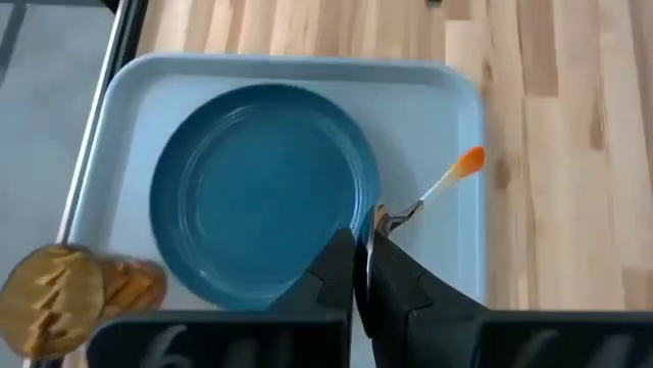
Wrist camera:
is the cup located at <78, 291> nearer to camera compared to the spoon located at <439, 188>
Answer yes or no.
Yes

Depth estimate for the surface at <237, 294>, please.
~32.7 centimetres

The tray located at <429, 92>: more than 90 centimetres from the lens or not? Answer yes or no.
No

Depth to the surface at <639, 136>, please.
~36.8 centimetres

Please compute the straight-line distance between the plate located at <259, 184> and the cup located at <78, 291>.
~19.0 centimetres

